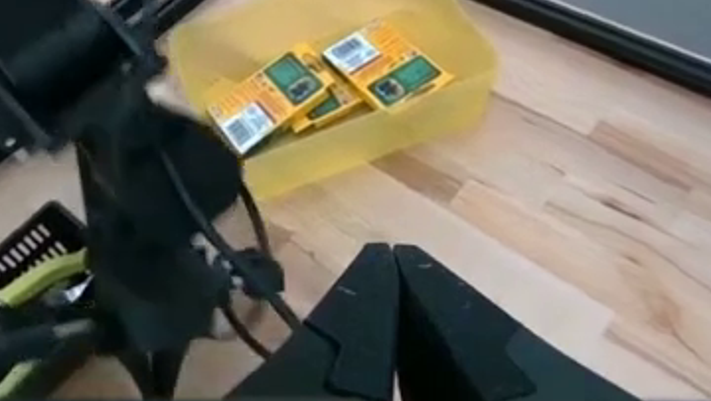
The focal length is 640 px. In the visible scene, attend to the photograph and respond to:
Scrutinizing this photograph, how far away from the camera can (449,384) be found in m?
0.071

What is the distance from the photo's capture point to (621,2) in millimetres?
2001

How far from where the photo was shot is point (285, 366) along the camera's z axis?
2.62 inches

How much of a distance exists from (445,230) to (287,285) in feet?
0.440

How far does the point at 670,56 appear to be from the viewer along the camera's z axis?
0.582 meters

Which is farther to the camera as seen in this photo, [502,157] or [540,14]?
[540,14]

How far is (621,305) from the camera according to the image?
0.477 m

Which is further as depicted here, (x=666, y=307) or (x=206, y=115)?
(x=206, y=115)

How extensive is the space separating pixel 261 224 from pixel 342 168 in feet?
0.294

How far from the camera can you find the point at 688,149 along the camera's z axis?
544 mm

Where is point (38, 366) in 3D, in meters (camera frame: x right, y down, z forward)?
(-0.231, 0.121, 0.466)

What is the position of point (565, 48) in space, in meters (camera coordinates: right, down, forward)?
(0.203, -0.147, 0.620)

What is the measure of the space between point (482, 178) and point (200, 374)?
0.904ft

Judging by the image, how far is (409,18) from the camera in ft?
2.073

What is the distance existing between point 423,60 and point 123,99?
13.60 inches

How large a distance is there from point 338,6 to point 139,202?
0.390 metres

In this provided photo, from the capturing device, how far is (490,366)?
6.6 centimetres

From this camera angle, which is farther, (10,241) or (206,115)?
(206,115)

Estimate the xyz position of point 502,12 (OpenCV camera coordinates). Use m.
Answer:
(0.151, -0.193, 0.654)

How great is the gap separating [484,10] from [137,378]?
0.479 metres

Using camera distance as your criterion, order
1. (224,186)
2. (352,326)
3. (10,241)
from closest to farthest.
(352,326) < (224,186) < (10,241)

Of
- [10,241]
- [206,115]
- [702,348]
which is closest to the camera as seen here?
[702,348]

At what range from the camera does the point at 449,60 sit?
23.22 inches
